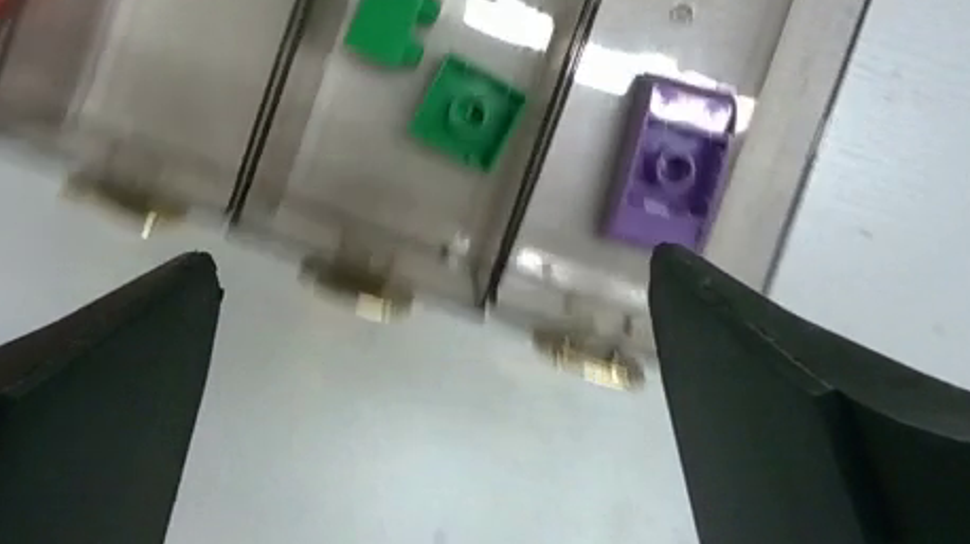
Sliding the purple block at pixel column 680, row 123 straight sideways out of the frame, which way is the shorter trip, left or right?
Answer:
right
Which image half, left or right, should the arm drop a lid in so it shares a side with the purple block at pixel column 680, row 123?
Answer:
right
